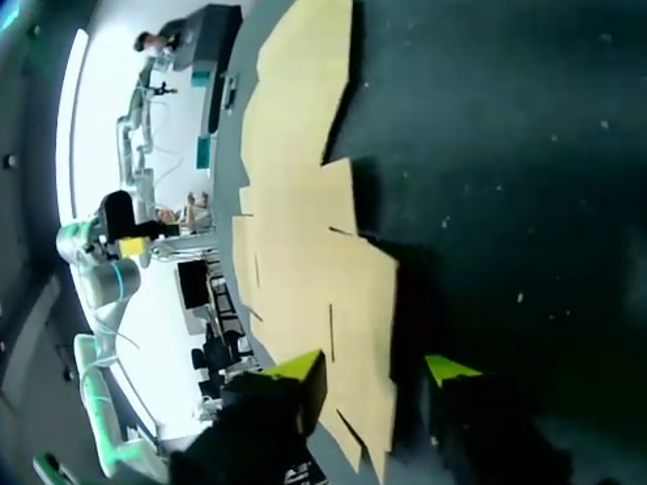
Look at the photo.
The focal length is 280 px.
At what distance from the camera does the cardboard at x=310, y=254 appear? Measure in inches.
7 inches
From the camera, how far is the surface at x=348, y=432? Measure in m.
0.17 meters
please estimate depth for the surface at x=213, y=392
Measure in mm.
3434 millimeters
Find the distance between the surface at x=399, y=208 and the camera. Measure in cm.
11 centimeters
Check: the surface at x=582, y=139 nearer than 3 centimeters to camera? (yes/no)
No
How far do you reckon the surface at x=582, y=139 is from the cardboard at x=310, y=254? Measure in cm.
16 centimeters
